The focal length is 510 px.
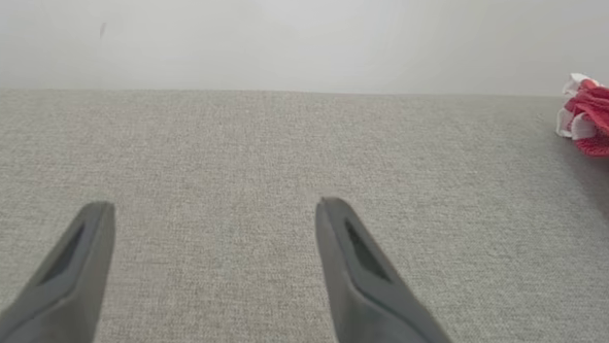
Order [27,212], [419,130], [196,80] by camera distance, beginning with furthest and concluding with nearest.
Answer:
[196,80] → [419,130] → [27,212]

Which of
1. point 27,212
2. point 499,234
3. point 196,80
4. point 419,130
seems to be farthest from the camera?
point 196,80

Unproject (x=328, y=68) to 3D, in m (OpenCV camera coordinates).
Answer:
(0.023, -0.107, 0.538)

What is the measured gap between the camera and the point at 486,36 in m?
0.538

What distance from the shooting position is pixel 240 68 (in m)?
0.528

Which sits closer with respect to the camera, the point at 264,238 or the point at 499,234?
the point at 264,238

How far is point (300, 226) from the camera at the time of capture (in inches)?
9.37

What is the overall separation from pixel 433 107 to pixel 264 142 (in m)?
0.149

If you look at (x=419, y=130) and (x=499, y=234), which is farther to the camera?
(x=419, y=130)

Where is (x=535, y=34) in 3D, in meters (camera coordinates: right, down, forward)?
(0.227, -0.136, 0.541)

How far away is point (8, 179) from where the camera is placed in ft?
0.800

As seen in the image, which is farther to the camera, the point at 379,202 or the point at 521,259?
the point at 379,202

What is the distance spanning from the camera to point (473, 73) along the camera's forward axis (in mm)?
555

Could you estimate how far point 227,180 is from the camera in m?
0.263

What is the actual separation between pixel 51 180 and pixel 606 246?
0.274m

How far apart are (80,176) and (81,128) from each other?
6.4 centimetres

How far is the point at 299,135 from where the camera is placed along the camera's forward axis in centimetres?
31.7

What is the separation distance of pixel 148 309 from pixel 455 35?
17.58 inches

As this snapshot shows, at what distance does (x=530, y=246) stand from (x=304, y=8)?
1.114 feet

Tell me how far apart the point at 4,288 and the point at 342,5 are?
41.4 cm

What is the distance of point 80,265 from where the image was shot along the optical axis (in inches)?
3.32

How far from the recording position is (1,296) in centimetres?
18.1

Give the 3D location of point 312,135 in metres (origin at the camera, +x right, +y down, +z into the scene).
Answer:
(0.004, -0.023, 0.319)
